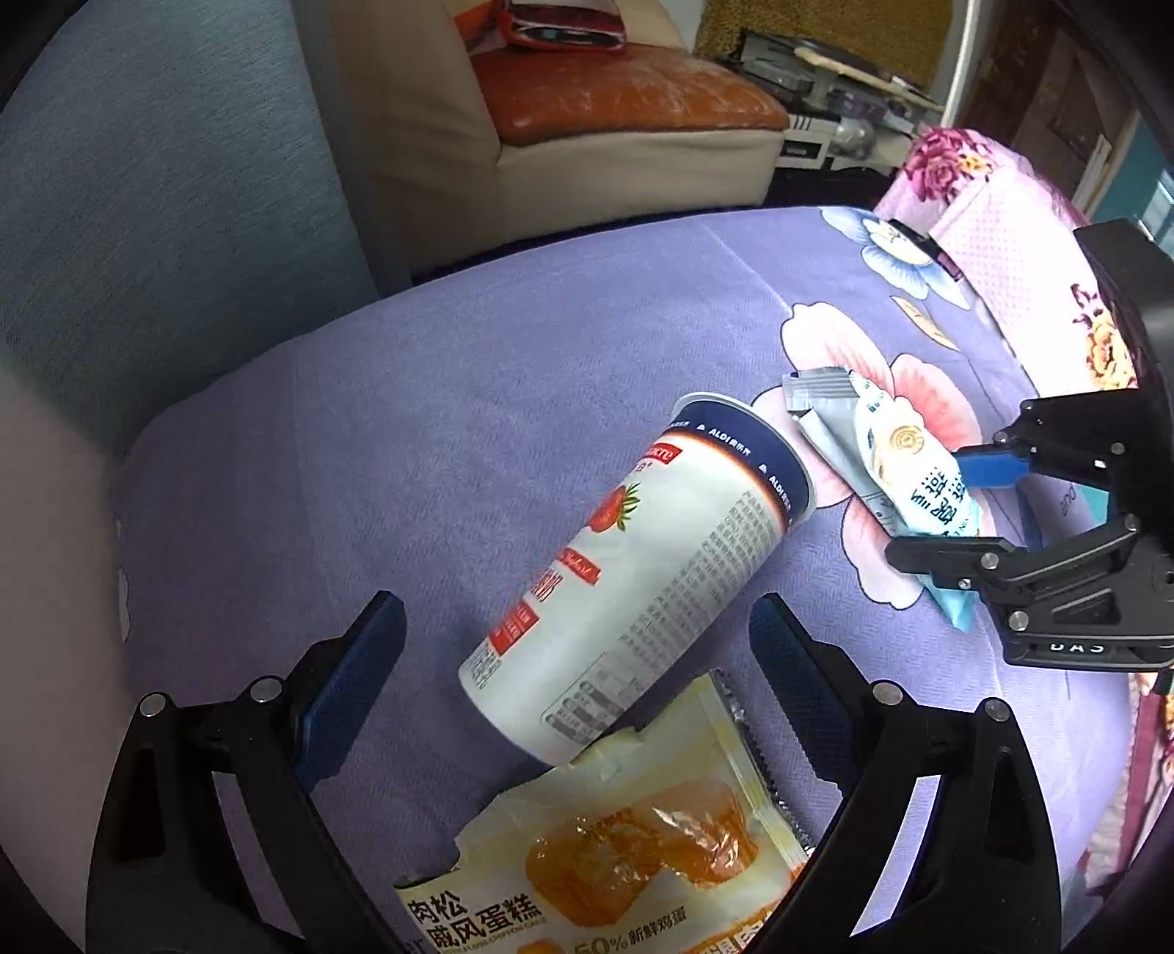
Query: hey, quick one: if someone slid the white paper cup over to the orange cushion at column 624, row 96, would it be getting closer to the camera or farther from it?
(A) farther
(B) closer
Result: A
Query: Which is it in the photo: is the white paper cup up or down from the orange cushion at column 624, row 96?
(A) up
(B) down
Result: B
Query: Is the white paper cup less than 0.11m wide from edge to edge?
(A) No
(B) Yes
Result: B
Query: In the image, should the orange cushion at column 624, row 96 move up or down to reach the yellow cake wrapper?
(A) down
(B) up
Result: A
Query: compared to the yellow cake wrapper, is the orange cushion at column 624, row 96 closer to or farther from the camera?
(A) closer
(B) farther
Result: B
